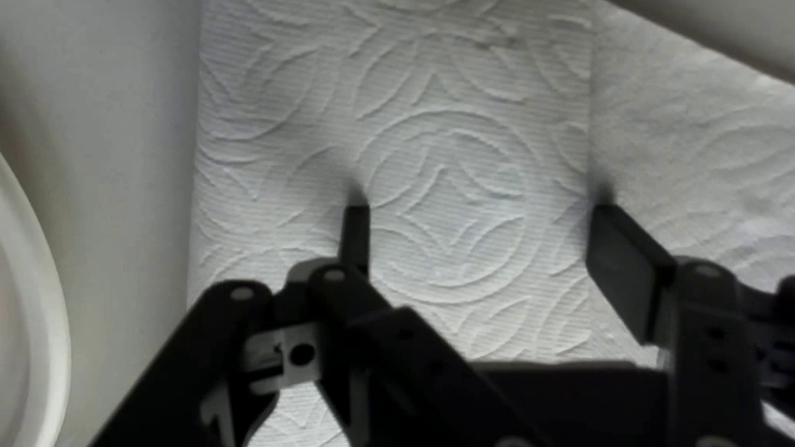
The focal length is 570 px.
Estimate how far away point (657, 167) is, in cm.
15.8
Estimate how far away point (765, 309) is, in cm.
11.6
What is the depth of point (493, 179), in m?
0.161
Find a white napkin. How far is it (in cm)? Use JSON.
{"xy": [395, 50], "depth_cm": 15.9}
